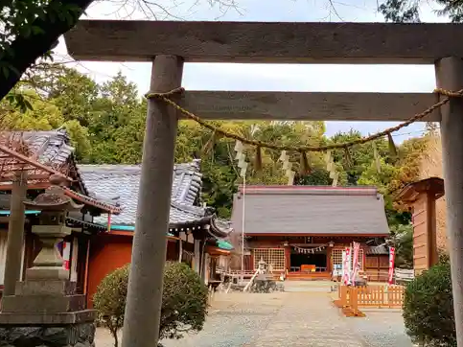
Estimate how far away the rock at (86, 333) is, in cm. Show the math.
Endpoints: (90, 323), (90, 343)
Real size ~ 23.7 cm
Size in the image = 343 - 323 = 20 px
Focal length ~ 590 px
Depth = focal length * real size / size in the image = 590 * 23.7 / 20 = 699.1 cm
